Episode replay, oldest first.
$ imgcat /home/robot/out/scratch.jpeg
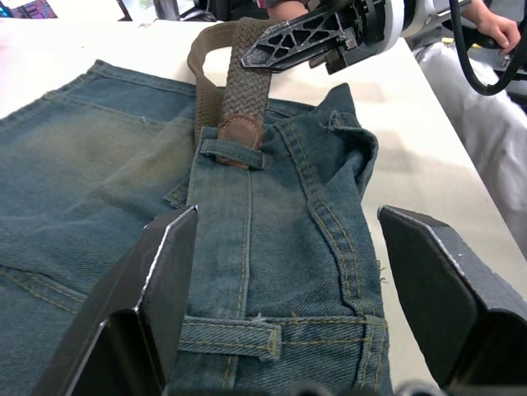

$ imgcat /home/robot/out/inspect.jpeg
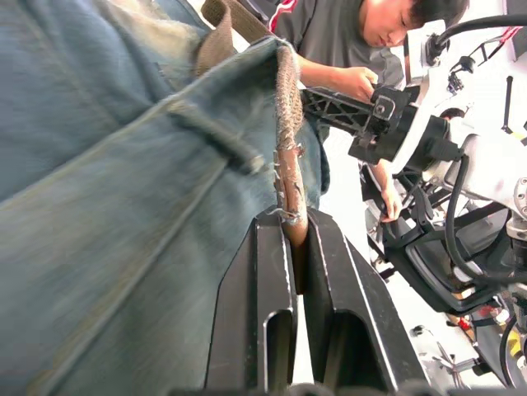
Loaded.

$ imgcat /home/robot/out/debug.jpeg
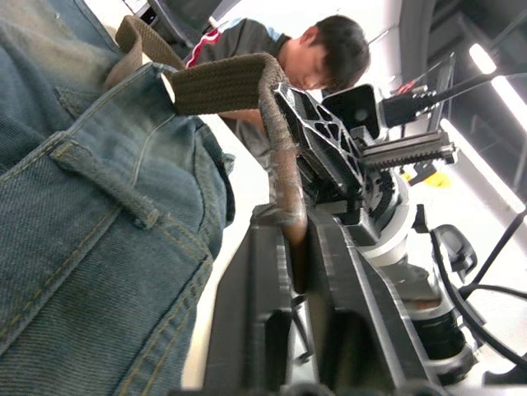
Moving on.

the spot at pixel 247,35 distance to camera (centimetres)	101
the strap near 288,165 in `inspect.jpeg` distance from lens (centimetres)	8
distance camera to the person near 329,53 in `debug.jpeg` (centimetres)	94
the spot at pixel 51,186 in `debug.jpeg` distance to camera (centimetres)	14
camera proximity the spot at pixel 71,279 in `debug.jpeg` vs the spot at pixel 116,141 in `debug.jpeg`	spot at pixel 71,279 in `debug.jpeg`
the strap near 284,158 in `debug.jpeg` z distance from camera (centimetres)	9
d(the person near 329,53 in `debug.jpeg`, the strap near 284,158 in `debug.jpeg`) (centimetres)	96
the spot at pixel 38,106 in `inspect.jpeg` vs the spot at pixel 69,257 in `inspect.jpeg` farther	spot at pixel 38,106 in `inspect.jpeg`
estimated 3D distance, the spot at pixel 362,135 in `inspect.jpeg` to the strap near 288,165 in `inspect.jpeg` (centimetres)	19
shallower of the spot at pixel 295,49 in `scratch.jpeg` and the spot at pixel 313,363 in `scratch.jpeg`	spot at pixel 313,363 in `scratch.jpeg`
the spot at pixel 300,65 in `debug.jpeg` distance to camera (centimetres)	99
